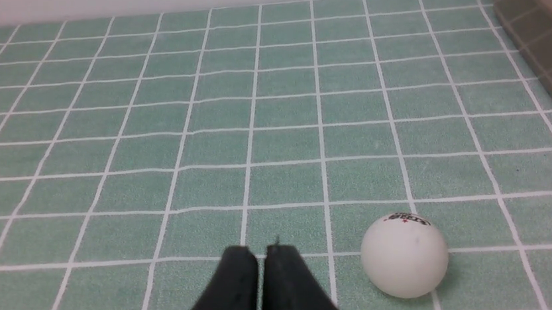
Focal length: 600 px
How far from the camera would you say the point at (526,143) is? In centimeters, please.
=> Around 37.3 cm
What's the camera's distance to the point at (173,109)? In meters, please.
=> Around 0.417 m
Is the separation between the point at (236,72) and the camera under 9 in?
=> No
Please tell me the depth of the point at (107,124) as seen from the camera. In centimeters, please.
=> Around 40.6 cm
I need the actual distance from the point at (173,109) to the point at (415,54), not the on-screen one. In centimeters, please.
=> Around 18.8 cm
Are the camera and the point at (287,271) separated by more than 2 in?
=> Yes
